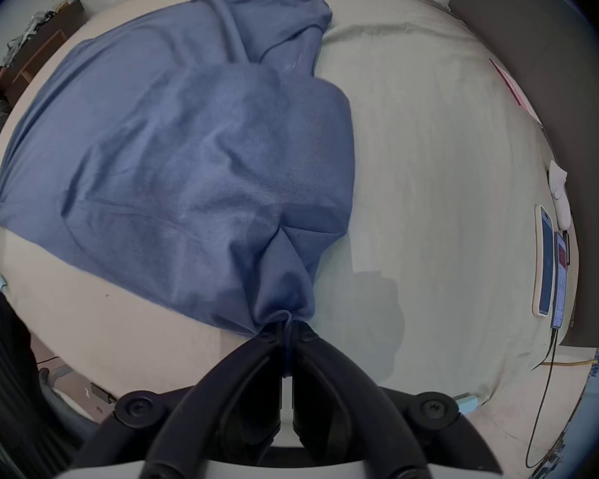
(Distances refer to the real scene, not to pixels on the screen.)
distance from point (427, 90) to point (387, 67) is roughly 5.1 cm
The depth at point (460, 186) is 14.4 cm.
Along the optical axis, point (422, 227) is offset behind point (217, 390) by 8.1 cm.
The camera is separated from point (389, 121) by 14.8 cm.
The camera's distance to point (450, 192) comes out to 14.1 cm.
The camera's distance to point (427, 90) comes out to 16.3 cm.
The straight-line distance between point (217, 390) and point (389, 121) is 20.5 cm.
